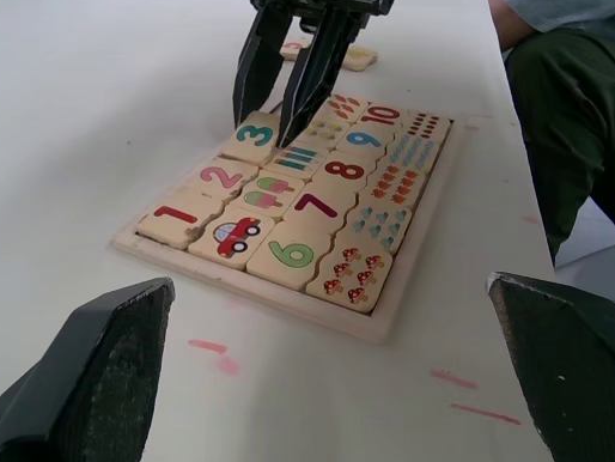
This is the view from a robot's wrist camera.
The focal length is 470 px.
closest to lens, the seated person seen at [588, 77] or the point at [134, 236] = The point at [134, 236].
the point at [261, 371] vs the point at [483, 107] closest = The point at [261, 371].
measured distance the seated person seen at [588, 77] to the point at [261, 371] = 0.689 m.
